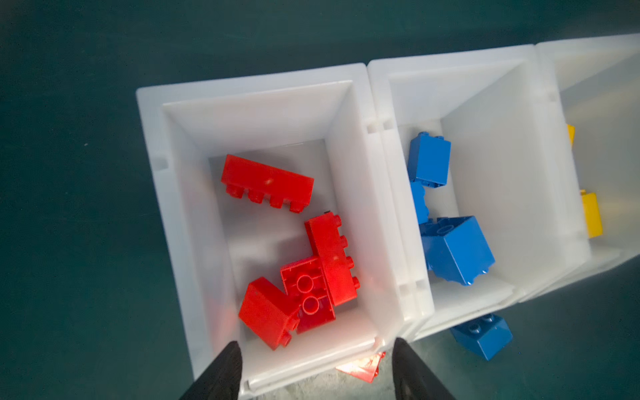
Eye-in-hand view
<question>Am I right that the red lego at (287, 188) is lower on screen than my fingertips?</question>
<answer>no</answer>
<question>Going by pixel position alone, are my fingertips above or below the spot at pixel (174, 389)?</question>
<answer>above</answer>
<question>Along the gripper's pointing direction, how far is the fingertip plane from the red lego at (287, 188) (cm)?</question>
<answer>about 9.9 cm</answer>
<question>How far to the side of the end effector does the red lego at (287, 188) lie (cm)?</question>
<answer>left: 1.9 cm</answer>
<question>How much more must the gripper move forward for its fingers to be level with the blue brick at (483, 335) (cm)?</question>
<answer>about 6.5 cm</answer>
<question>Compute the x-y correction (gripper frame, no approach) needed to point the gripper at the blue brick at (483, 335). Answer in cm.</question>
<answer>right: 14.6 cm / down: 8.4 cm</answer>
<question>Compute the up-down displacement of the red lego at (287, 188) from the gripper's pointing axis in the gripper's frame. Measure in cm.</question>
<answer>up: 2.8 cm</answer>
